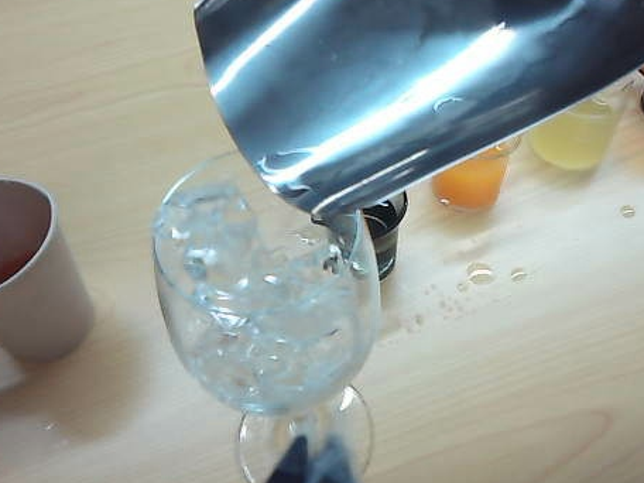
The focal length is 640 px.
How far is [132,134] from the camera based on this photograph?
1.665 feet

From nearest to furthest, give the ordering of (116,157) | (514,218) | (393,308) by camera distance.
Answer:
1. (393,308)
2. (514,218)
3. (116,157)

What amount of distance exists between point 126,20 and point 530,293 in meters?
0.430

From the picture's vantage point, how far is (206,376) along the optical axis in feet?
0.759

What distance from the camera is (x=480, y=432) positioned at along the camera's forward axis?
14.20 inches

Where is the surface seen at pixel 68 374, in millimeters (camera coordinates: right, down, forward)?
(-148, 78, 398)

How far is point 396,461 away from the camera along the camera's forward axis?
35.6 centimetres

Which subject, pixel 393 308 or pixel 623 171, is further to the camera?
pixel 623 171

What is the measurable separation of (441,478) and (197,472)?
0.431ft

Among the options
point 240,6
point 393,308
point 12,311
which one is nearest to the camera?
point 240,6

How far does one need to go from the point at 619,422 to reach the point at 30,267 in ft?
1.063

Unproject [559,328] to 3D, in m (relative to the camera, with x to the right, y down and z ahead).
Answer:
(0.148, 0.054, 0.393)

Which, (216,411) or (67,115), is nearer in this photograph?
(216,411)

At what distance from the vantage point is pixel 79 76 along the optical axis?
1.800 ft

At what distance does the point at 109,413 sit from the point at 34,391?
0.048 metres

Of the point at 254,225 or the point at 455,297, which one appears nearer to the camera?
the point at 254,225

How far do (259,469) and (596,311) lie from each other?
0.737 feet

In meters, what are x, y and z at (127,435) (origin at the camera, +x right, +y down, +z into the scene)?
(-0.107, 0.107, 0.374)

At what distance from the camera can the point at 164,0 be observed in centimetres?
60.5

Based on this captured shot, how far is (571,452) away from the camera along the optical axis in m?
0.351

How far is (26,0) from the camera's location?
0.613 m

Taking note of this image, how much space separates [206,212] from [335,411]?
19.0 cm

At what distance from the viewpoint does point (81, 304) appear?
0.393 meters
